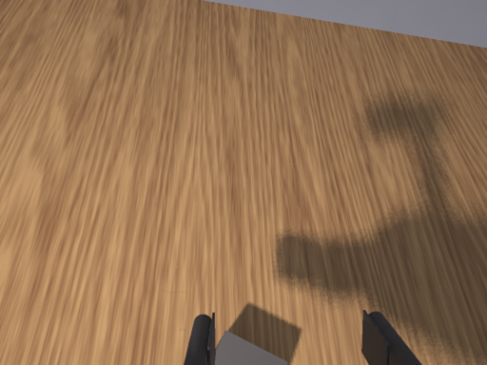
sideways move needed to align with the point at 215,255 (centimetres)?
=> Left by 4.0 centimetres.
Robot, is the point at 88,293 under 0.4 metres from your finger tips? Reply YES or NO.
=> YES.
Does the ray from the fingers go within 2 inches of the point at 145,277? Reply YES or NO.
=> NO.
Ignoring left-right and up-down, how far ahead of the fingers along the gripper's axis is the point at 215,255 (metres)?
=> 0.154 metres.
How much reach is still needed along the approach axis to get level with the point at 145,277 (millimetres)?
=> 132 millimetres.
